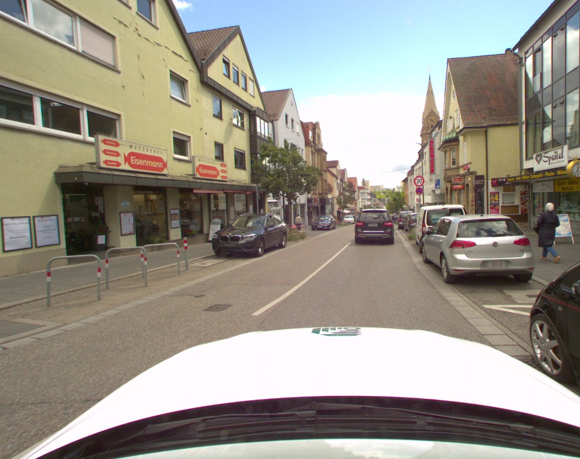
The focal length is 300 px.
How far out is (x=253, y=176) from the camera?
22.6 m

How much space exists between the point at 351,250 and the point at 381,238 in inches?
98.0

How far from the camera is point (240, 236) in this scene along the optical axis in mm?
11578

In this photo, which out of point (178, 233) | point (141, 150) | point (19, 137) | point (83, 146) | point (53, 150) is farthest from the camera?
point (178, 233)

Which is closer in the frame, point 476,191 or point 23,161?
point 23,161

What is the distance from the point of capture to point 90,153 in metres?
11.0

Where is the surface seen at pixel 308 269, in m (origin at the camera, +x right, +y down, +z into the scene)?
(0.56, 1.10, 8.50)

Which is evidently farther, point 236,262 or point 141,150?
point 141,150

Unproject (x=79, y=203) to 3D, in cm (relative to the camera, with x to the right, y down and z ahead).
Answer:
(-805, -105, 1304)

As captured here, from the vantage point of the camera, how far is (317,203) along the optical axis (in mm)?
39626

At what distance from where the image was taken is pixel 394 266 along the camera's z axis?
27.4 feet

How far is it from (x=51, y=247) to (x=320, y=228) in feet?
68.5

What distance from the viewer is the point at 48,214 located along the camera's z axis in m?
9.92

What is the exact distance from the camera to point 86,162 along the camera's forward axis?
10926 millimetres

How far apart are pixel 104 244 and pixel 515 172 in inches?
952

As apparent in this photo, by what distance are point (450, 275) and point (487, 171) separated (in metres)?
18.3

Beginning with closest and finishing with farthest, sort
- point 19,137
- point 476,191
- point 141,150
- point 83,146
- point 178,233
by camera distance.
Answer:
point 19,137, point 83,146, point 141,150, point 178,233, point 476,191

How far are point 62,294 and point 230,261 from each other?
4.64 m

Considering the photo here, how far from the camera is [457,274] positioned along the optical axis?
593 cm

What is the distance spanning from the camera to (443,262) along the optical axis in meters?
6.72

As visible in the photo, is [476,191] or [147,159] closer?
[147,159]

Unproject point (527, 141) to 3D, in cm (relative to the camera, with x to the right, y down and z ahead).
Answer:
(1472, -534, 1653)

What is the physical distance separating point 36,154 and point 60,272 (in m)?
3.43
